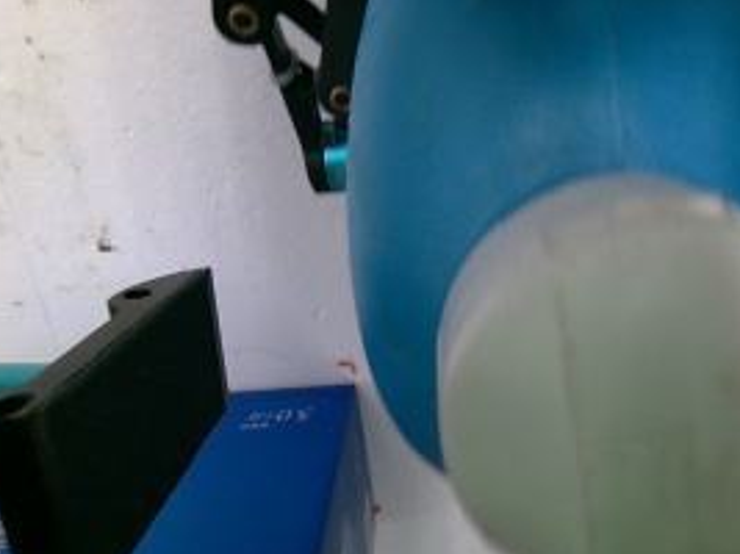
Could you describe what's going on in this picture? A large, rounded blue object with a whitish cylindrical part fills the right side of the view, very close to the camera. A black piece with holes in it and a blue box are at the lower left, and a black jointed mechanism shows at the top. Behind them is a pale surface with a few specks and small red marks.
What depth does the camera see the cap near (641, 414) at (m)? about 0.057m
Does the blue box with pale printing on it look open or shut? The part of the box that's in view looks shut.
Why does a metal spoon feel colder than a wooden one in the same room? Metal conducts heat away from your hand faster than wood does, so it feels colder even at the same temperature.
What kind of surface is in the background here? It's a whitish, slightly rough surface with some dark specks and scuffs.
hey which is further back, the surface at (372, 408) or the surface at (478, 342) the surface at (372, 408)
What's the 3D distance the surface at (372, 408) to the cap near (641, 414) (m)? about 0.291m
